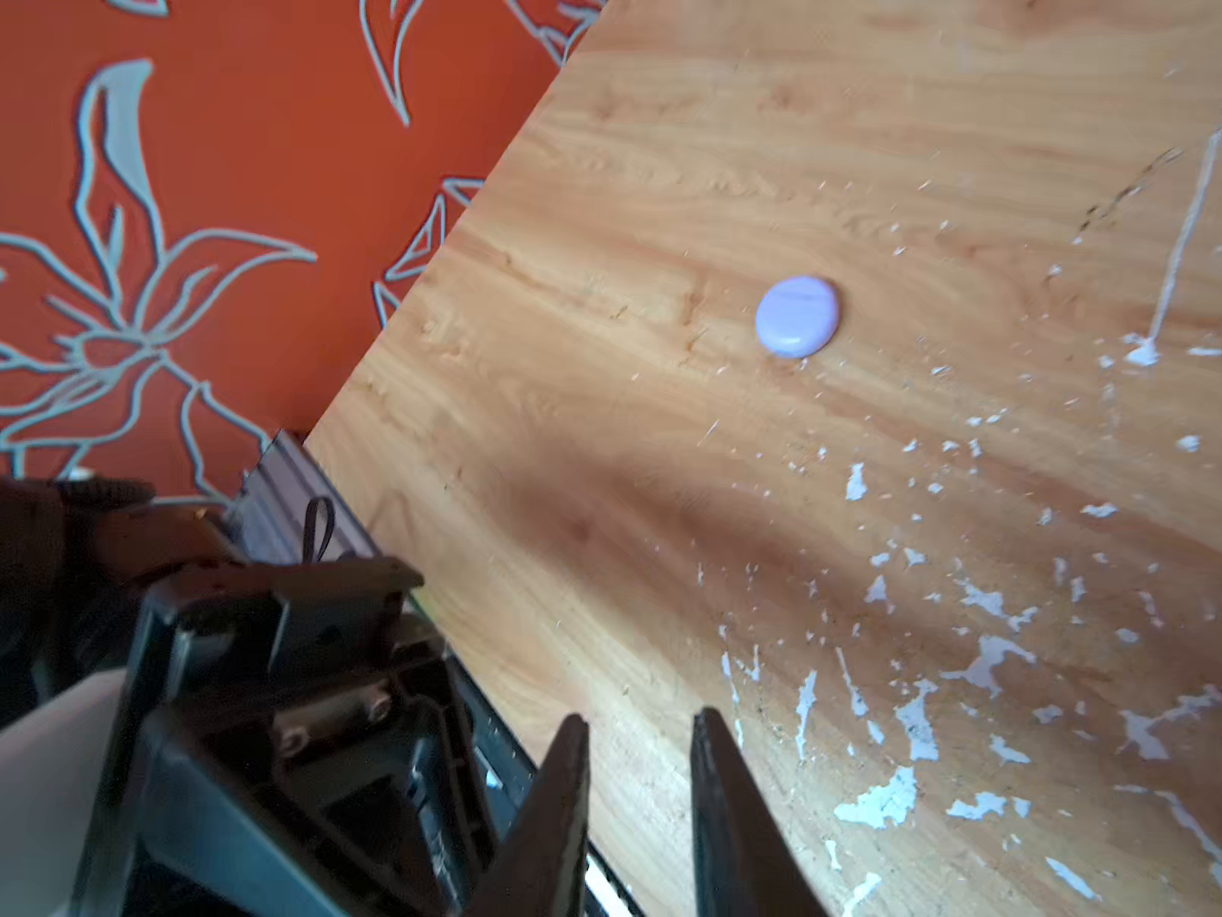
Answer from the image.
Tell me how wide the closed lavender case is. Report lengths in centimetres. 5.0 centimetres
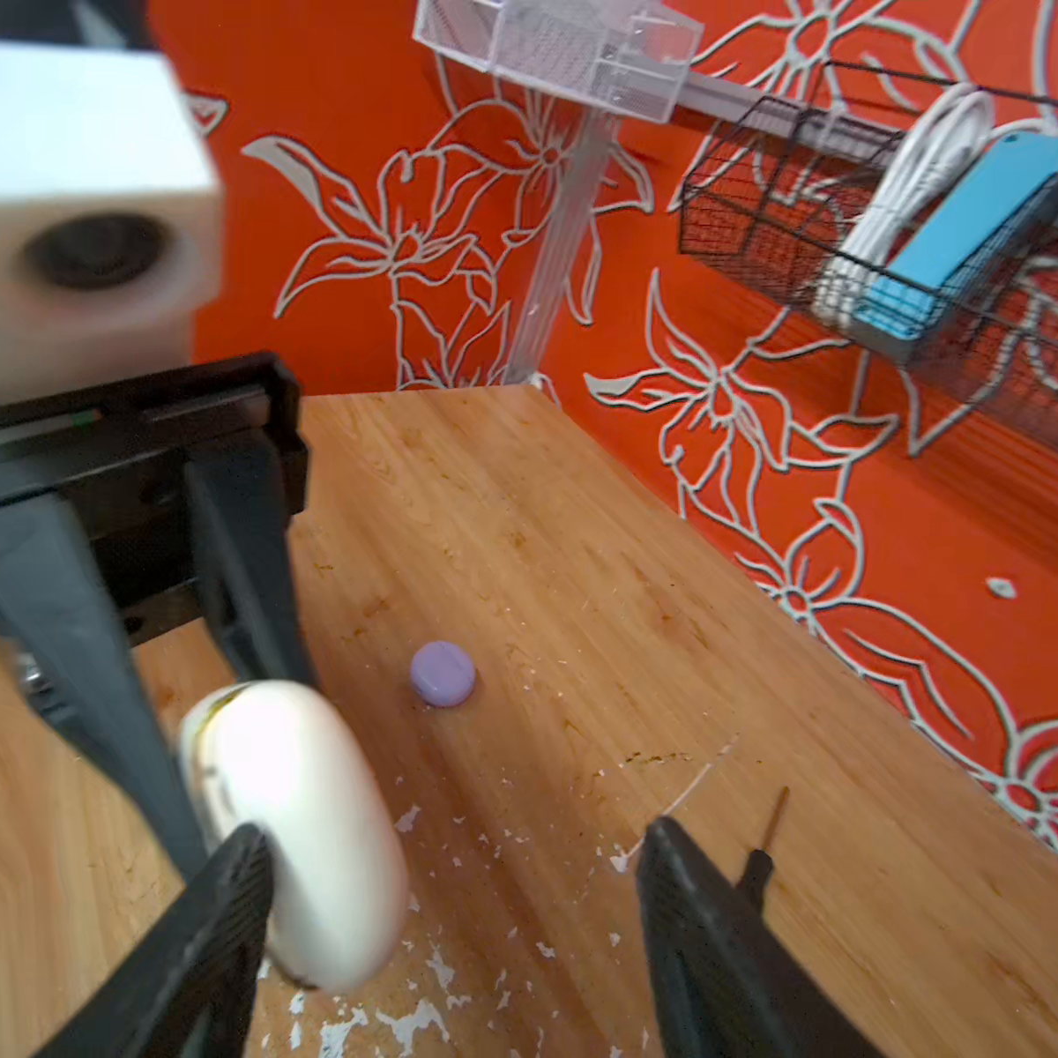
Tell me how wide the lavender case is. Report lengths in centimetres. 4.9 centimetres
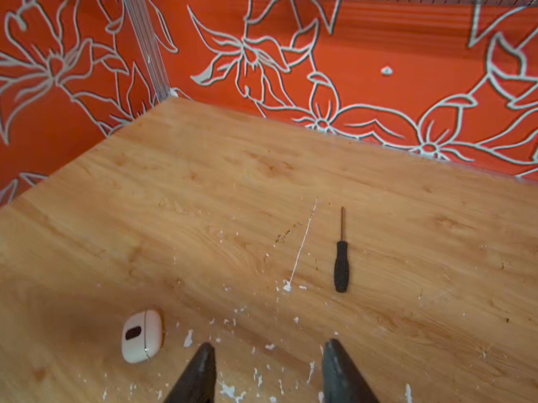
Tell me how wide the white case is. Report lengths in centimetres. 4.7 centimetres
